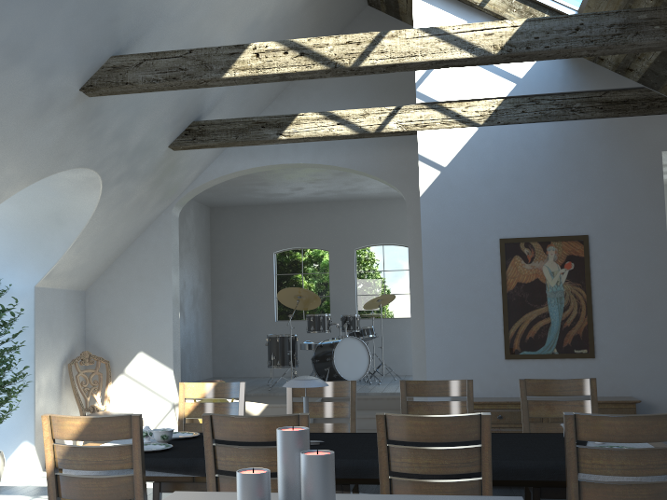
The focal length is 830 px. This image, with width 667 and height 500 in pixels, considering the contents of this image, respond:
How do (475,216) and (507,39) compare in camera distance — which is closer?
(507,39)

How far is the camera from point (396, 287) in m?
13.9

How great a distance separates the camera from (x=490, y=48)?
18.0 ft

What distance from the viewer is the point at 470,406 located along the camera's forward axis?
5289mm

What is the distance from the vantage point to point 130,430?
3574 mm

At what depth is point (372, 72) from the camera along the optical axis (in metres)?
5.75

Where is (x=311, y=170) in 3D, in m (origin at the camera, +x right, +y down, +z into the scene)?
(-0.30, -1.07, 11.16)

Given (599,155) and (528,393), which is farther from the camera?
(599,155)

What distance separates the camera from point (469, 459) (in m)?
3.39

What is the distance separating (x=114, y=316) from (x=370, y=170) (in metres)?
3.25

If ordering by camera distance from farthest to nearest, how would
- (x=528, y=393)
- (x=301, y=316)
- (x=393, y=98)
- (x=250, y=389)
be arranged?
(x=301, y=316), (x=250, y=389), (x=393, y=98), (x=528, y=393)

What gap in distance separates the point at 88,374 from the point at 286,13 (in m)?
4.47

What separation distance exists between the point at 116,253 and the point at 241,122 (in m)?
2.29

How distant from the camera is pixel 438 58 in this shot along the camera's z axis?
218 inches

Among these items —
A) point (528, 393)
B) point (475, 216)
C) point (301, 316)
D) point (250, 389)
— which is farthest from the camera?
point (301, 316)

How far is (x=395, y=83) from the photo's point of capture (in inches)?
349

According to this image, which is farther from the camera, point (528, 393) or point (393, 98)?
point (393, 98)

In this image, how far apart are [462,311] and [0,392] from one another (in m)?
4.18

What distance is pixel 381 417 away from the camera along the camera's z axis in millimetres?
3426

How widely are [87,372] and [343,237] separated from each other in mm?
5980

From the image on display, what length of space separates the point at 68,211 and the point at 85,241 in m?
0.45

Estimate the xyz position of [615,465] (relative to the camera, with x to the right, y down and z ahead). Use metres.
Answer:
(1.10, 0.84, 3.30)

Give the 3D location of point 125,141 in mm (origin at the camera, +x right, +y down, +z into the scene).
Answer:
(-1793, -937, 7039)
